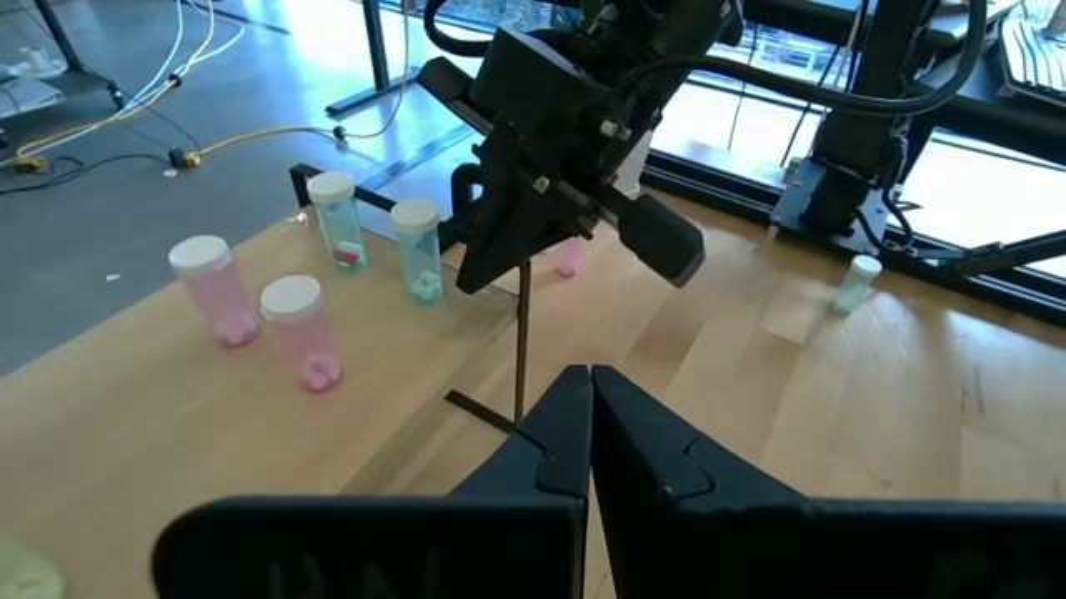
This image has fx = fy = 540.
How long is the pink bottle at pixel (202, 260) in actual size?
Roughly 6.4 centimetres at its longest.
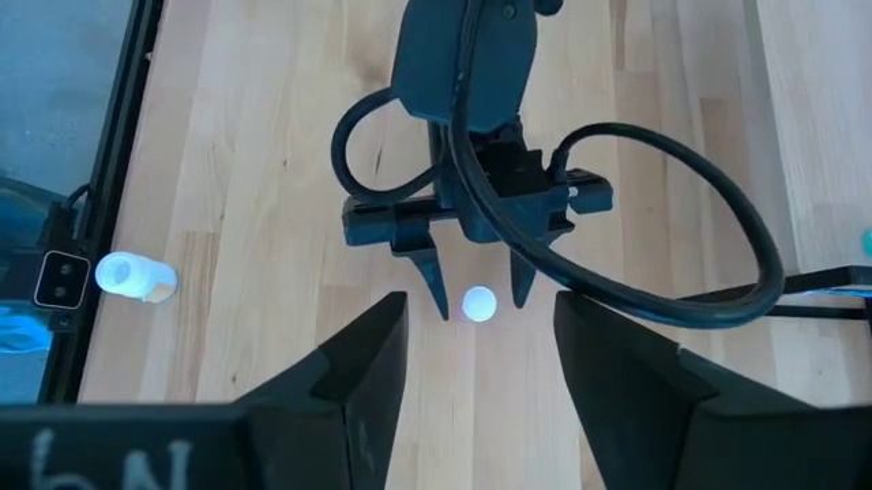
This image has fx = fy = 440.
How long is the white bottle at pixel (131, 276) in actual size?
Roughly 6.3 centimetres at its longest.
